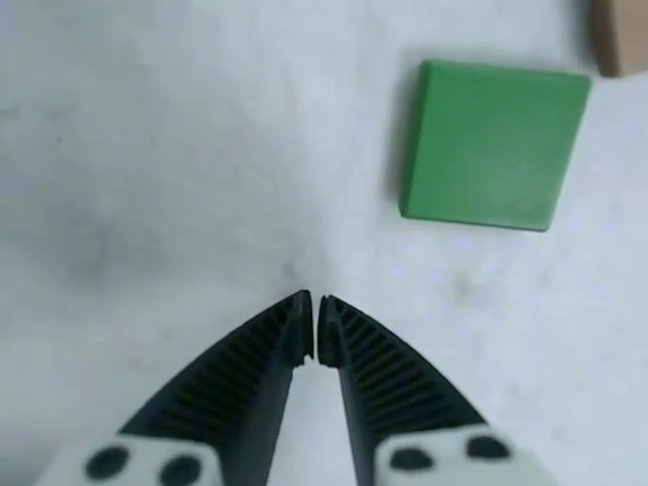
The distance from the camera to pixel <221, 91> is 0.108 m.
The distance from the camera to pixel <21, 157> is 0.116 m.
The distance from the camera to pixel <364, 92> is 0.107 m.
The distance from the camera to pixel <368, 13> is 0.101 m.
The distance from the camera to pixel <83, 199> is 0.119 m.
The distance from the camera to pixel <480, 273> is 0.123 m.
